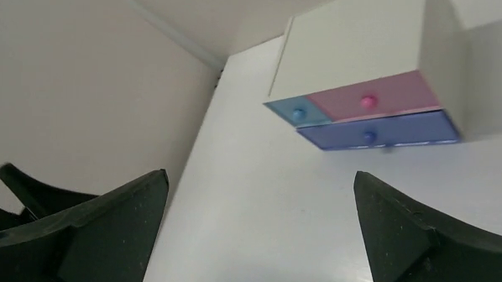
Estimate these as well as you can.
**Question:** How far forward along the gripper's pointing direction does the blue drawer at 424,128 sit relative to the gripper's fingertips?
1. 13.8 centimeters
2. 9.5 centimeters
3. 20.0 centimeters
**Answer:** 3. 20.0 centimeters

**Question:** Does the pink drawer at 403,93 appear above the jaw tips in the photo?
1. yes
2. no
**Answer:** 1. yes

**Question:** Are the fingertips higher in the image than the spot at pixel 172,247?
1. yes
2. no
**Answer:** 1. yes

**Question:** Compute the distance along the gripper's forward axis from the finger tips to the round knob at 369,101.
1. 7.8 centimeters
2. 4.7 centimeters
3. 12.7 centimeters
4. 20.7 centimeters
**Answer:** 4. 20.7 centimeters

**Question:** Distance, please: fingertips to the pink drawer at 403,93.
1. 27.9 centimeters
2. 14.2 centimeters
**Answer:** 1. 27.9 centimeters

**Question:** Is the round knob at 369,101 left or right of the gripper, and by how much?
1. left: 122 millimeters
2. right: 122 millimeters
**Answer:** 2. right: 122 millimeters

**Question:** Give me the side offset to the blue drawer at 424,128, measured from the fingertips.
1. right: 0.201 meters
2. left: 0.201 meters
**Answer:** 1. right: 0.201 meters

